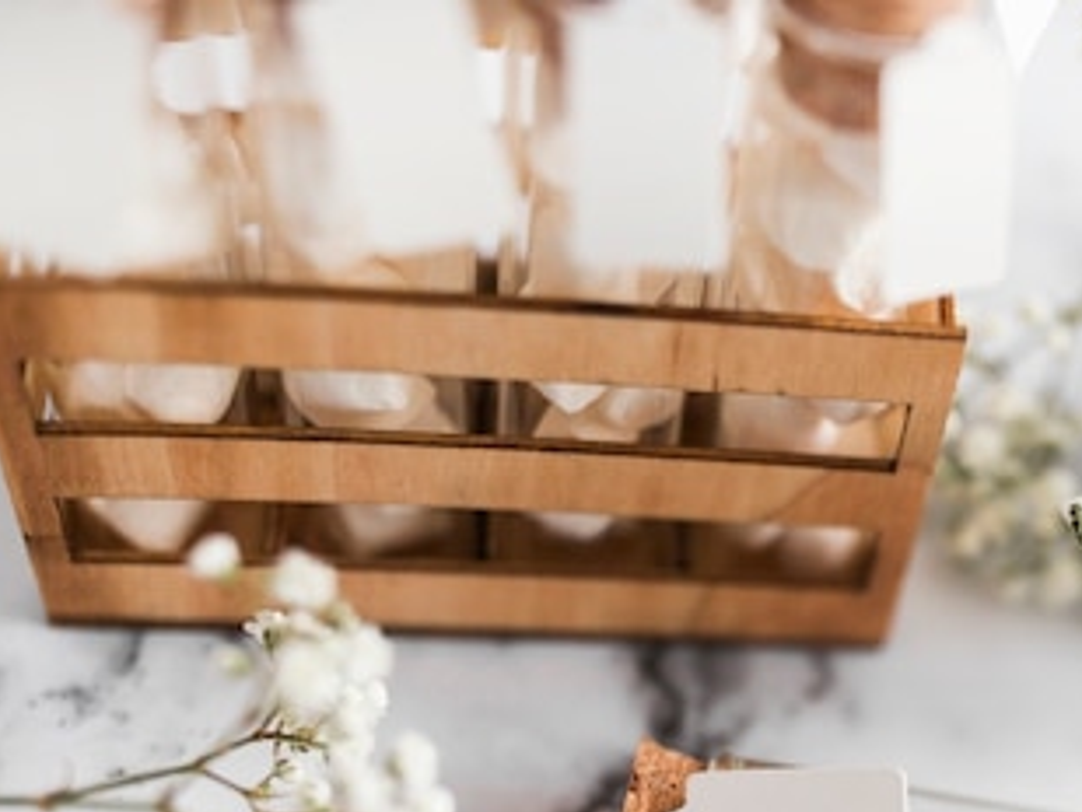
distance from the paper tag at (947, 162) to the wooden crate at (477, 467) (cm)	9.4
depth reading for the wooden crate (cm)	55.1
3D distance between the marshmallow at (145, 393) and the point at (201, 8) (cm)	6.3
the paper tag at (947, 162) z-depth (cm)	51.0
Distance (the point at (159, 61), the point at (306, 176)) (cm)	2.6
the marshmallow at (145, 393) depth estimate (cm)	53.2
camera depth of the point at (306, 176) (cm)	50.8
